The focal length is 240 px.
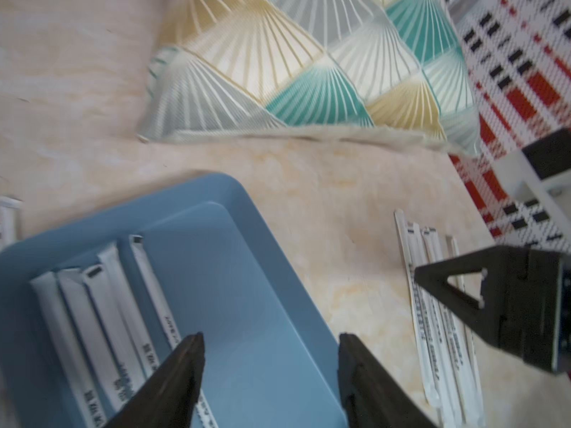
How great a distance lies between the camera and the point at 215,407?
18.3 centimetres

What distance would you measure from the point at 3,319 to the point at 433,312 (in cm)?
42.3

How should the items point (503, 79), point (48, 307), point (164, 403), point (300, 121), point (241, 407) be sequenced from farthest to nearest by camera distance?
1. point (503, 79)
2. point (300, 121)
3. point (241, 407)
4. point (48, 307)
5. point (164, 403)

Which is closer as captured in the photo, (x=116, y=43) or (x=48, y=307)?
(x=48, y=307)

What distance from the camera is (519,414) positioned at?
33.4 cm

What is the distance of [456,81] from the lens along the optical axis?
0.291 m

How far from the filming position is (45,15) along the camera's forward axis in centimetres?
24.9

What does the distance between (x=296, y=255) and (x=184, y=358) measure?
0.203m

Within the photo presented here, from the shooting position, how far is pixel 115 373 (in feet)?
0.529

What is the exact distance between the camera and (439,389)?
0.291 m

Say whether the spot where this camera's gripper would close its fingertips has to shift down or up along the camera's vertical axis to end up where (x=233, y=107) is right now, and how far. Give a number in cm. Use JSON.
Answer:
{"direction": "up", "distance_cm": 13.0}

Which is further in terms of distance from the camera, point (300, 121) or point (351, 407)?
point (300, 121)

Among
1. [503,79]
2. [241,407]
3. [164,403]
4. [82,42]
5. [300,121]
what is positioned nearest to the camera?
[164,403]

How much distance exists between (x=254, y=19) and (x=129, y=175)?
171 millimetres

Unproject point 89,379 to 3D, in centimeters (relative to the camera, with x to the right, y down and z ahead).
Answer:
(-13.3, 10.5, 15.5)

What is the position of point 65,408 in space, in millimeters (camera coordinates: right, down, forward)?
(-142, 117, 146)

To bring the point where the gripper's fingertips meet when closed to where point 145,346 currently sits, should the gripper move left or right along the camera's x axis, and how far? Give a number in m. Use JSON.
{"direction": "left", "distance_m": 0.099}

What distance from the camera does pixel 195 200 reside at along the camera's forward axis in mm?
232

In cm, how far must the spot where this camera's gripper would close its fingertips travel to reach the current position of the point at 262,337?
13.8

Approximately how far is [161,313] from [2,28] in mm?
314

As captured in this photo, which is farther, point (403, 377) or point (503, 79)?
point (503, 79)

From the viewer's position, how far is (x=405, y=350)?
29.3 cm

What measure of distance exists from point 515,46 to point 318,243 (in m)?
0.580

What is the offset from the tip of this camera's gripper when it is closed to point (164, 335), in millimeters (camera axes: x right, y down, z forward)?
(-90, 41, 90)

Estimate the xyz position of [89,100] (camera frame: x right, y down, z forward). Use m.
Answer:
(-0.203, -0.110, 0.234)

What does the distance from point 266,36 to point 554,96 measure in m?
0.576

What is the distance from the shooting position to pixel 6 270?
13.8 centimetres
